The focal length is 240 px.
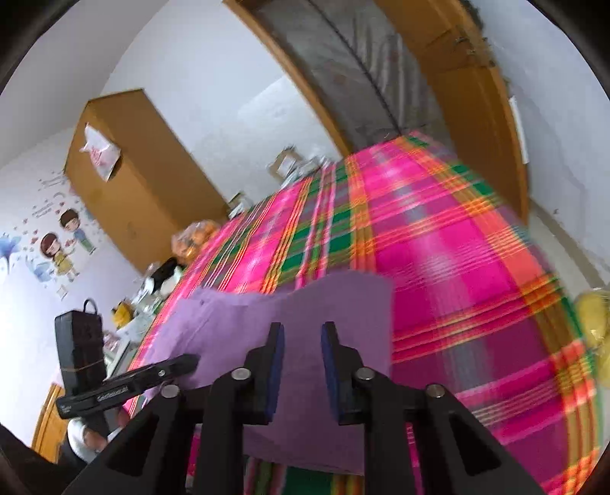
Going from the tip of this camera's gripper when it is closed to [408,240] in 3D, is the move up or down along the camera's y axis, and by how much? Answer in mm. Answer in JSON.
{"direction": "up", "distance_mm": 66}

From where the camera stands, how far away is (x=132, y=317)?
1.294 meters

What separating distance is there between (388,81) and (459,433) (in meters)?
1.851

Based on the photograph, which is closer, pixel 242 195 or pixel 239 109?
pixel 239 109

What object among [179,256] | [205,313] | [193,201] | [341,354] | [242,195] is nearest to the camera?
[341,354]

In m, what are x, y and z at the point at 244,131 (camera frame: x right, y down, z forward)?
(-0.398, -0.936, 1.370)

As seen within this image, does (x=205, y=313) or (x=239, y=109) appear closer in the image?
(x=205, y=313)

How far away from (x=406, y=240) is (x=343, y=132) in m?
1.507

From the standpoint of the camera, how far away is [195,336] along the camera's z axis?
0.283m

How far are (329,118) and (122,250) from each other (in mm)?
1858

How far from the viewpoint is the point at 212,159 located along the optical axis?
1.542 metres

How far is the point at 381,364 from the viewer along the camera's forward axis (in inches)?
5.62

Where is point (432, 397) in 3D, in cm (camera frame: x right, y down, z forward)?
(4.3, 4.3, 6.0)

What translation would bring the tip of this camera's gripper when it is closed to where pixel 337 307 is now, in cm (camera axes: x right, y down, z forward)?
(2.5, -0.6, 4.6)

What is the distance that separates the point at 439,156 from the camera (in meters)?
0.334

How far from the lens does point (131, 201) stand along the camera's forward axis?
1190 mm

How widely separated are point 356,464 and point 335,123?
1.601m

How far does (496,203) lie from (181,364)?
1.246ft

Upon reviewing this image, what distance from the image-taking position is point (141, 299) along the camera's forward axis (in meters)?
0.921

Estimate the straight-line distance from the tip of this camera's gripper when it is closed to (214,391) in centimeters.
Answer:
7.0

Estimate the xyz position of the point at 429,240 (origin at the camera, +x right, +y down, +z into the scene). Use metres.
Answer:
(0.128, -0.028, 0.212)

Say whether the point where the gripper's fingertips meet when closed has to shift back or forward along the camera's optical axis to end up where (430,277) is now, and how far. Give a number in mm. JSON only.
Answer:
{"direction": "forward", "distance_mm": 52}

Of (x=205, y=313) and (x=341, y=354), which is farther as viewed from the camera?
(x=205, y=313)

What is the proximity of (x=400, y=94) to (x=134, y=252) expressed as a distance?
233.1cm

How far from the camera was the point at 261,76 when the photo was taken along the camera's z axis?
109.8 centimetres

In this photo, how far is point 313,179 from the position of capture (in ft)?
2.084

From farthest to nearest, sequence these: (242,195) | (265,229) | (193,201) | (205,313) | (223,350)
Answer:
(242,195) → (193,201) → (265,229) → (205,313) → (223,350)
